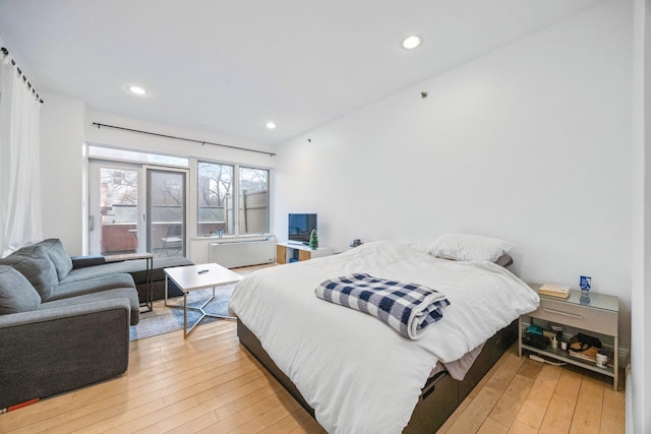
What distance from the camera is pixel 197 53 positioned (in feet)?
8.09

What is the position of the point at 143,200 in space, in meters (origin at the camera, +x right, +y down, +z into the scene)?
(-3.18, -0.29, 4.31)

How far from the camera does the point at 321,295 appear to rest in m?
1.49

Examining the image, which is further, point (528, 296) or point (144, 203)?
point (144, 203)

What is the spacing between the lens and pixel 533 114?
2.26 metres

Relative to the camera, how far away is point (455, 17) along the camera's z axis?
6.64 ft

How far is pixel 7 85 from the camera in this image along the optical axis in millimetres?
2055

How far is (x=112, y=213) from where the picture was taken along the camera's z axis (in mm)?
4098

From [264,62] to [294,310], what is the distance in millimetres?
2548

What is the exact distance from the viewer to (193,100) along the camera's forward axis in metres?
3.47

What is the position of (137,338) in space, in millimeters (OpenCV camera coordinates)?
(-1741, 1132, 2281)

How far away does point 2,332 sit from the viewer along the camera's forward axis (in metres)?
1.39

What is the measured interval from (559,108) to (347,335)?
2624mm

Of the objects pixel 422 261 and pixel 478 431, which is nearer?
pixel 478 431

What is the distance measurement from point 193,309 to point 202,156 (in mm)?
3112

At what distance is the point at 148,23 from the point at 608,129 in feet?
12.6

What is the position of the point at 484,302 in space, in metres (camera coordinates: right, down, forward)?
(1.03, 0.55, 1.59)

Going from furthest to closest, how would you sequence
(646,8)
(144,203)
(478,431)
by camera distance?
(144,203), (478,431), (646,8)

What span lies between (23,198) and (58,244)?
0.69m

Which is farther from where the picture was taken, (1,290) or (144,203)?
(144,203)

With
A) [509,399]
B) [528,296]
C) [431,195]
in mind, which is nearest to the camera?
[509,399]

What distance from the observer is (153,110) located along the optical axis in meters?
3.81

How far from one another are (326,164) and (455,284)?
3.25 m
